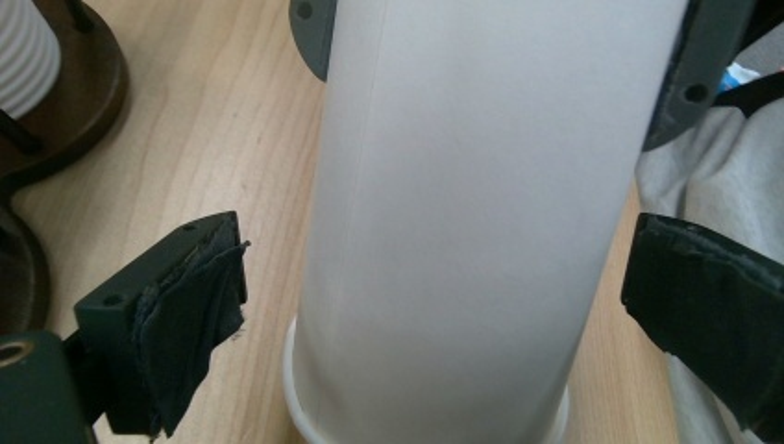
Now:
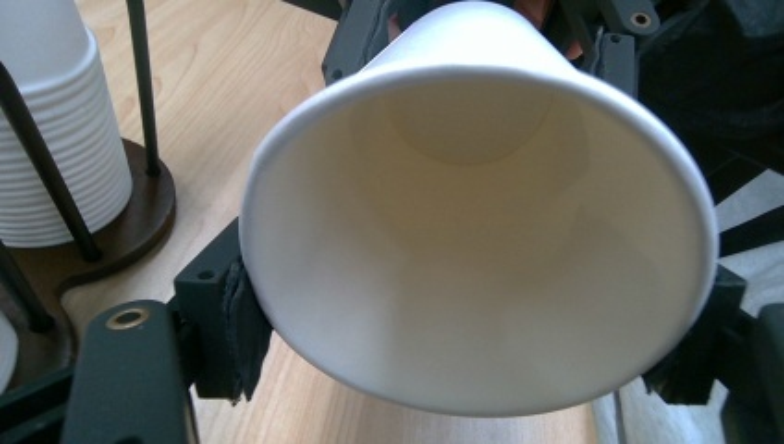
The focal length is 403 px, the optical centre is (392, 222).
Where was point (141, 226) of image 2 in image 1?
[85, 102]
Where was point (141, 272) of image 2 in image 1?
[102, 161]
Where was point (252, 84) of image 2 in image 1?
out of view
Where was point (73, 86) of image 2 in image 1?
out of view
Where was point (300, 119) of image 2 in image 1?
moved
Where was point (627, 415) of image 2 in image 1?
hidden
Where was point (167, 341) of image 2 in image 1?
on the gripper
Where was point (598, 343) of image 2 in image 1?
out of view
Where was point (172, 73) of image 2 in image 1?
out of view
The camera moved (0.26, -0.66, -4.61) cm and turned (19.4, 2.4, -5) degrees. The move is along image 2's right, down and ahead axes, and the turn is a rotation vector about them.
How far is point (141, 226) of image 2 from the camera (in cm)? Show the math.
Same point in image 1: (85, 102)
Lens distortion: small
Without the rotation = (85, 102) rotated by (-19.4, -2.4, 5) degrees = (80, 214)
Disparity in x = 80 − 141 = -61 px
Pixels from centre = 80 − 392 = -312 px
Depth = (focal length × move right − pixels from centre × move ahead) / disparity = (403 × 0.26 − (-312) × (-4.61)) / (-61) = (104.78 − 1438.32) / (-61) = -1333.54 / (-61) = 21.9 cm
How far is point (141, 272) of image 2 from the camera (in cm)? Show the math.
Same point in image 1: (102, 161)
Lens distortion: small
Without the rotation = (102, 161) rotated by (-19.4, -2.4, 5) degrees = (77, 272)
Disparity in x = 77 − 141 = -64 px
Pixels from centre = 77 − 392 = -315 px
Depth = (focal length × move right − pixels from centre × move ahead) / disparity = (403 × 0.26 − (-315) × (-4.61)) / (-64) = (104.78 − 1452.15) / (-64) = -1347.37 / (-64) = 21.1 cm
